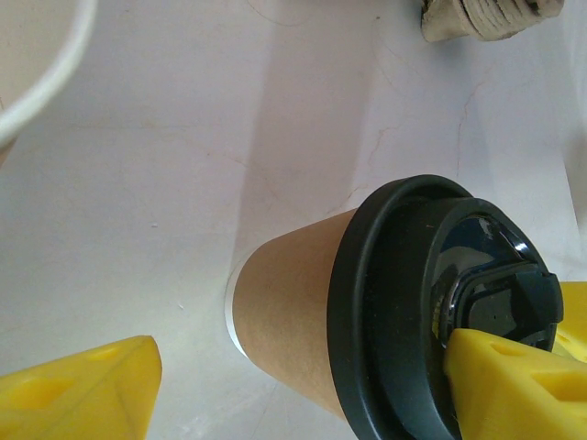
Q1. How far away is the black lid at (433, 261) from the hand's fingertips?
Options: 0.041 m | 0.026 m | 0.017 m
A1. 0.041 m

